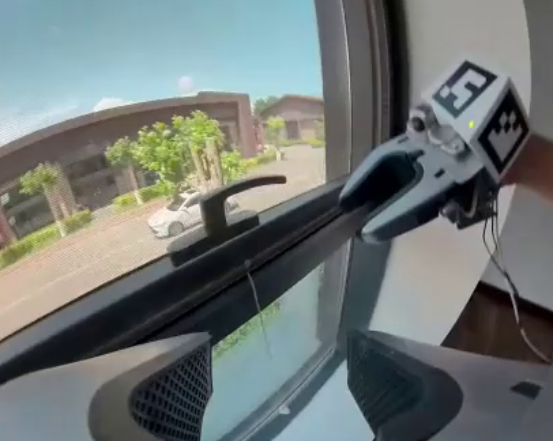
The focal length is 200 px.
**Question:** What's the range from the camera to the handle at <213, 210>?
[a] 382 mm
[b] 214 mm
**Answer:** [b]

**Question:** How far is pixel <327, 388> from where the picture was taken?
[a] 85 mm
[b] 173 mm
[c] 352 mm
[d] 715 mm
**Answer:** [d]

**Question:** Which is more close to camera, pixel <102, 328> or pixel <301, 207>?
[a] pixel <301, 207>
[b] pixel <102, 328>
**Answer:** [b]

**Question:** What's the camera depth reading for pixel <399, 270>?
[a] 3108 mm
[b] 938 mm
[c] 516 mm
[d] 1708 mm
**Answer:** [c]

